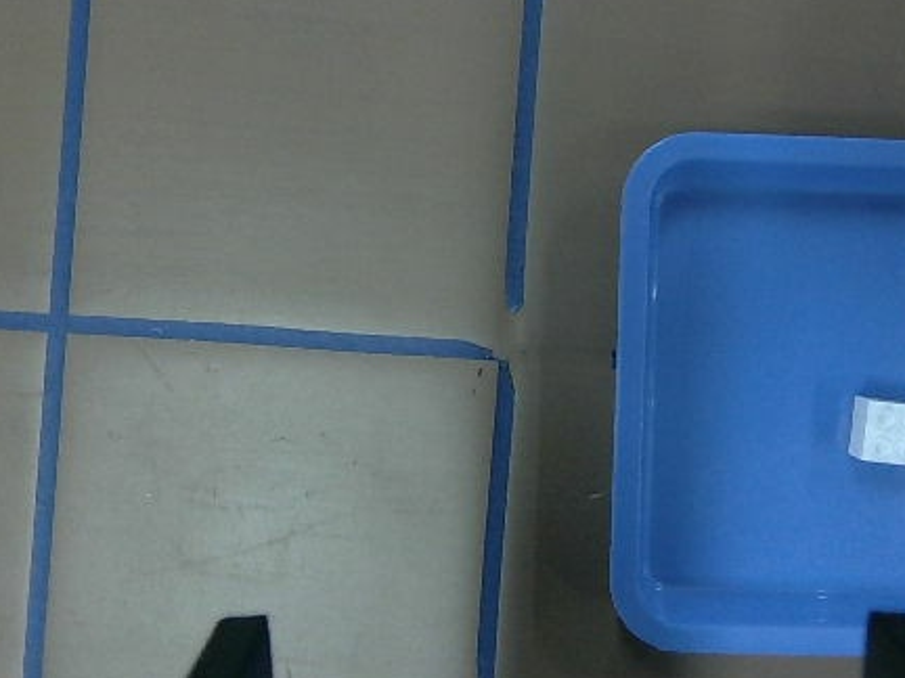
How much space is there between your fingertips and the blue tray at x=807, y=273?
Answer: roughly 41 cm
